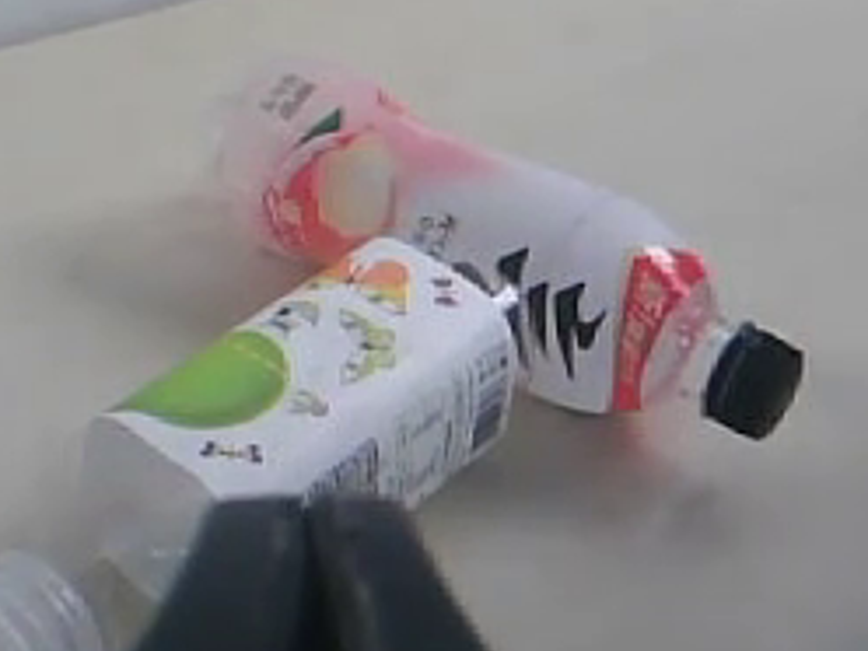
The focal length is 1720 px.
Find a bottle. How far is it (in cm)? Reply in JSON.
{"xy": [330, 169], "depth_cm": 54.9}
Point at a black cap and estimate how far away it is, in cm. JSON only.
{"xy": [757, 365], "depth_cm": 49.9}
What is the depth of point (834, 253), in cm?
60.8
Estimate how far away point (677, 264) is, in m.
0.505
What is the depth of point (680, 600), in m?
0.477
